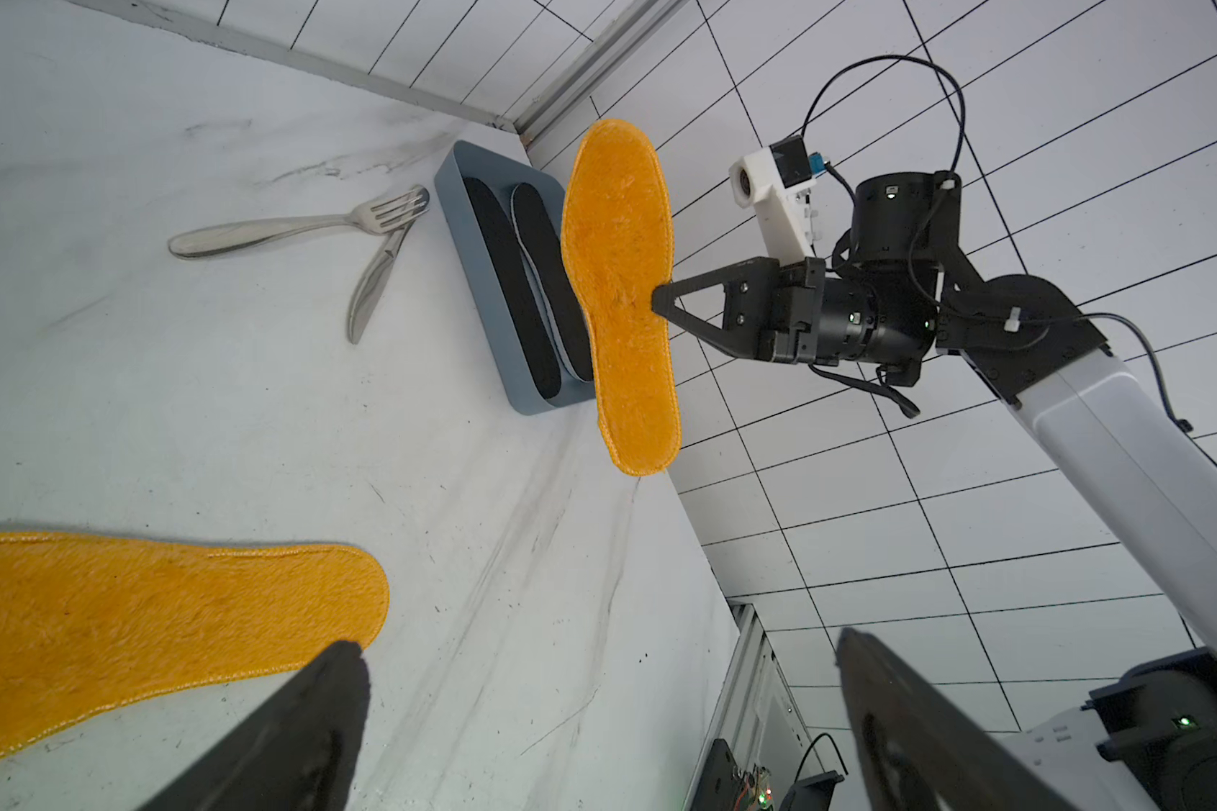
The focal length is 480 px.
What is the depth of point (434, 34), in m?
0.483
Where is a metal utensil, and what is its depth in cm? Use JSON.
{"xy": [381, 215], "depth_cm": 41.6}
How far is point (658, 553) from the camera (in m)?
0.580
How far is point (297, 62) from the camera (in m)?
0.411
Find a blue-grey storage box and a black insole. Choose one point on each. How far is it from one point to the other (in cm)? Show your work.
Blue-grey storage box: pixel (472, 161), depth ≈ 51.1 cm
Black insole: pixel (501, 242), depth ≈ 50.1 cm
Difference across the image ≈ 8.9 cm
Depth difference = 51.1 − 50.1 = 1.0 cm
Total distance = √(difference across the image² + depth difference²) = √(8.9² + 1.0²) = 9.0 cm
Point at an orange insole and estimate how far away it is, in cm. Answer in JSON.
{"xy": [30, 629], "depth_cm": 19.6}
